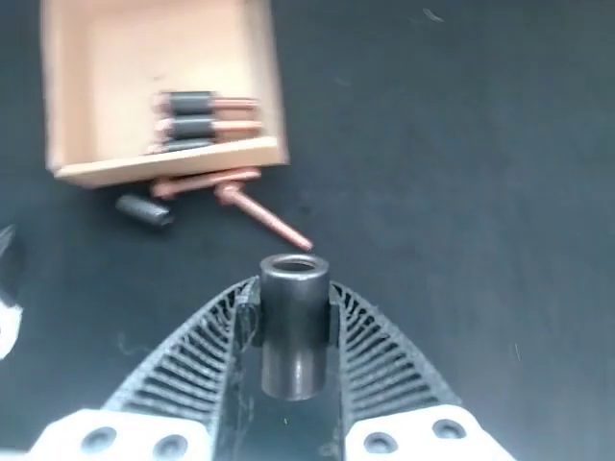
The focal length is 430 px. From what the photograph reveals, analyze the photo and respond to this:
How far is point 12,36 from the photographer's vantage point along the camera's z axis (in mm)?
366

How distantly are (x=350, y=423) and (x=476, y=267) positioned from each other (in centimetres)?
24.0

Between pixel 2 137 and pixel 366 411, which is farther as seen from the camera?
pixel 2 137

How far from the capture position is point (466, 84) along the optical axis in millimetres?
323

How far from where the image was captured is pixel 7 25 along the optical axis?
368 millimetres

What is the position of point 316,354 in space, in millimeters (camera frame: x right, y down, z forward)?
(0, 37, 129)

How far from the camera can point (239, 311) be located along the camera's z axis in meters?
0.118

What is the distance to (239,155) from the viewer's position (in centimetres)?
29.4

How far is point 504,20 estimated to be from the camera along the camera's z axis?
330mm

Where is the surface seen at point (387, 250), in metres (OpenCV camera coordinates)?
(0.049, 0.014, 0.307)

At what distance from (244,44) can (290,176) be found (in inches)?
4.53

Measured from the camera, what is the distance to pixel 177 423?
7.8 cm

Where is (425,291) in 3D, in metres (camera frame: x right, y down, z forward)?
(0.074, 0.042, 0.299)

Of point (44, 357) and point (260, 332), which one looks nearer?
point (260, 332)

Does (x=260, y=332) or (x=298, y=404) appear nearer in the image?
(x=260, y=332)

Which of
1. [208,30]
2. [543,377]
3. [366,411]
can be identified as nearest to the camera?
[366,411]

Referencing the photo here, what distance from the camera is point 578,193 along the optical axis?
30.1cm

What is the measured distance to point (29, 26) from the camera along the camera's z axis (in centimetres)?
36.6

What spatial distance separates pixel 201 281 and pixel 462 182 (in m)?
0.202

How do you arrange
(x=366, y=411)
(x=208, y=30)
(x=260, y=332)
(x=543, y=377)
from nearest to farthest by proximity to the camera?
(x=366, y=411), (x=260, y=332), (x=543, y=377), (x=208, y=30)

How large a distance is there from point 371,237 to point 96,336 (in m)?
0.212

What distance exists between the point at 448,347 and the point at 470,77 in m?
0.197

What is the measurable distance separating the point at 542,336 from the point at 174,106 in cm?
30.1
